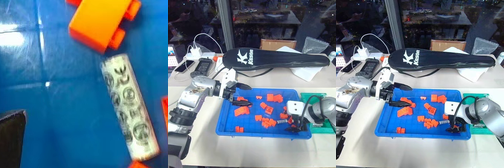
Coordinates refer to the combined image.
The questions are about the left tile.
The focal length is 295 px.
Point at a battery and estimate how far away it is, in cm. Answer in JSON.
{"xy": [129, 107], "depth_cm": 12.9}
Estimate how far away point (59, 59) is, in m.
0.138
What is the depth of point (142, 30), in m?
0.140
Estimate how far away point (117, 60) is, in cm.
13.0
